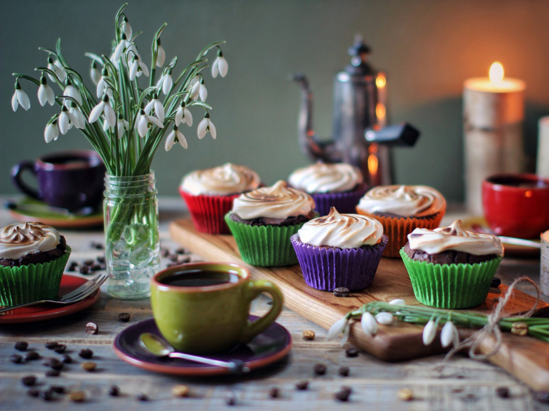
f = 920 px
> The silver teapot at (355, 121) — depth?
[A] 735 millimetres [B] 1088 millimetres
B
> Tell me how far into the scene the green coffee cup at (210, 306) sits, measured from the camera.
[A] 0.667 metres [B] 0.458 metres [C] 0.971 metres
A
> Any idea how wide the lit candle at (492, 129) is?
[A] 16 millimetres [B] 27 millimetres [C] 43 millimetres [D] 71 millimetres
D
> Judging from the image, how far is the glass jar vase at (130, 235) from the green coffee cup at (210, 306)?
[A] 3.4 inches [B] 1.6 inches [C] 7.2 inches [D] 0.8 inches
C
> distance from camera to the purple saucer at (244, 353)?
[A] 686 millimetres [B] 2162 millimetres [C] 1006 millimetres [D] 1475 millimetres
A
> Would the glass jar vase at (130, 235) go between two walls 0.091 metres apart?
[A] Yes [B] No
A
